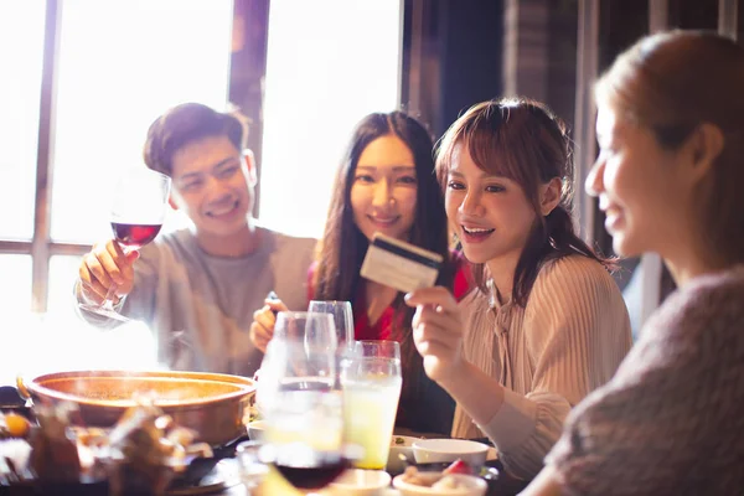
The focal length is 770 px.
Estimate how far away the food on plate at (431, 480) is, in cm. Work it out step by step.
Edge pixels: (402, 475), (459, 482)
Physical size ≈ 7.3 cm
Size in the image = sqrt((459 - 402)^2 + (482 - 475)^2) = 57 px
Distance = focal length * physical size / size in the image = 770 * 7.3 / 57 = 98.6 cm
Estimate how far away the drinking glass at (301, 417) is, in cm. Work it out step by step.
Edge pixels: (300, 343), (299, 495)
Physical size ≈ 18.7 cm
Size in the image = sqrt((300 - 299)^2 + (495 - 343)^2) = 152 px
Distance = focal length * physical size / size in the image = 770 * 18.7 / 152 = 94.7 cm
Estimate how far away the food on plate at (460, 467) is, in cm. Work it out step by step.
Edge pixels: (444, 469), (473, 470)
Physical size ≈ 3.8 cm
Size in the image = sqrt((473 - 444)^2 + (470 - 469)^2) = 29 px
Distance = focal length * physical size / size in the image = 770 * 3.8 / 29 = 100.9 cm
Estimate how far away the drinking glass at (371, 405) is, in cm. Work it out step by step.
Edge pixels: (372, 340), (372, 469)
Physical size ≈ 20.7 cm
Size in the image = 469 - 340 = 129 px
Distance = focal length * physical size / size in the image = 770 * 20.7 / 129 = 123.6 cm
